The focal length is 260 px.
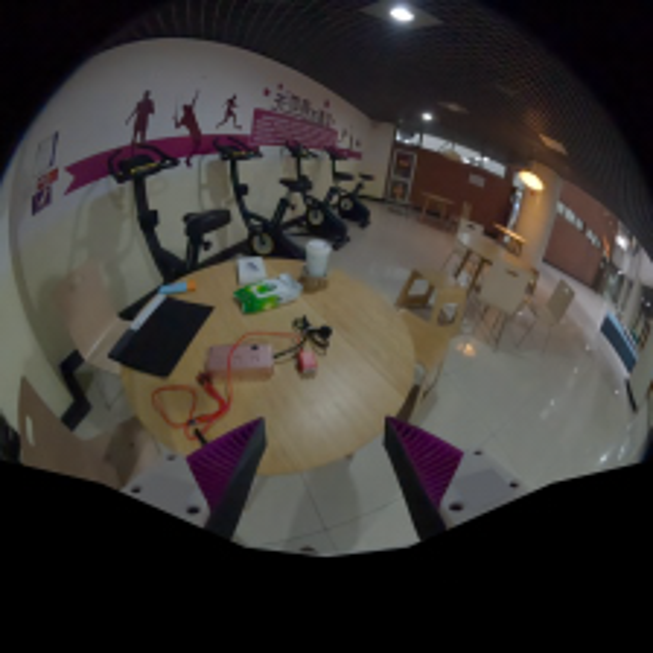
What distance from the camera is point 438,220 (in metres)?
6.44

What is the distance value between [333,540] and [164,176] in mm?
2787

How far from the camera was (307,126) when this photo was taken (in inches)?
121.81

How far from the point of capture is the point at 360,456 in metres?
1.22

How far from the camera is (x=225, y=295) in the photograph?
2.743 ft

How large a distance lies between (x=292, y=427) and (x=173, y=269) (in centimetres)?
140.5

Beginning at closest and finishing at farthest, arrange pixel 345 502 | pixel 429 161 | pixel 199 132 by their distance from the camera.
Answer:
pixel 345 502, pixel 199 132, pixel 429 161

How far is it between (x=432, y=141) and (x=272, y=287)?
24.945ft

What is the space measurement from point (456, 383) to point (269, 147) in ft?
11.02

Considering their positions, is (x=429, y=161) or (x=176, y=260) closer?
(x=176, y=260)

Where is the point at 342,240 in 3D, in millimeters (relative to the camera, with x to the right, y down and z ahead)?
(218, -1185, 3418)

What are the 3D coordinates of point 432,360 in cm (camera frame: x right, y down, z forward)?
(55.9, 18.1, 125.8)

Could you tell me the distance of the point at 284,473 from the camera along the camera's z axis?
413 millimetres

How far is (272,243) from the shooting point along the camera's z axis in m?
2.35

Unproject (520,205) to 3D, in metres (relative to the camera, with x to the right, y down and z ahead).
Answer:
(4.417, -2.740, 3.995)

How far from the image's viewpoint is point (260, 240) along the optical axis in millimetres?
2358

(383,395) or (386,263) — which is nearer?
(383,395)

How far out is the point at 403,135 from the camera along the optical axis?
5.57m

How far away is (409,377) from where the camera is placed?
2.097 ft

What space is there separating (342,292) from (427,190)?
23.524 feet

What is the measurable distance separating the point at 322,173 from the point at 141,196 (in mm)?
3808

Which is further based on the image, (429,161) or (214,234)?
(429,161)

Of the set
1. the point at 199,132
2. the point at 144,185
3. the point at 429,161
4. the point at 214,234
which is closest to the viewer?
the point at 144,185
